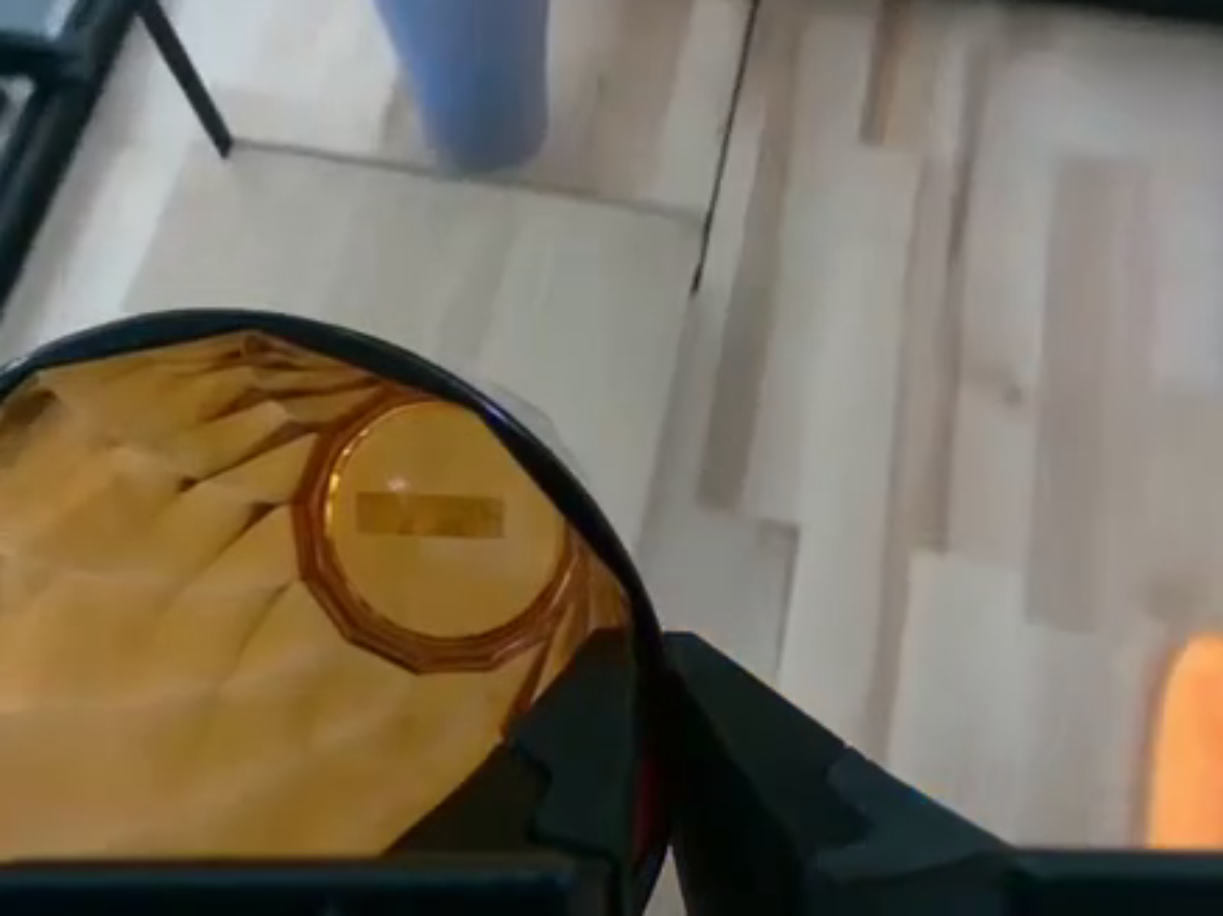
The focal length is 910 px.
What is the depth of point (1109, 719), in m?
0.332
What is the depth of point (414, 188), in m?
0.363
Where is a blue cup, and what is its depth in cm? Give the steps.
Location: (487, 124)
Opposite edges: (409, 86), (545, 86)
Size in pixels = 545 - 409 = 136 px
Physical size ≈ 5.7 cm
Depth = focal length × physical size / size in pixels = 910 × 5.7 / 136 = 38.1 cm
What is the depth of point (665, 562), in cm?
35.7
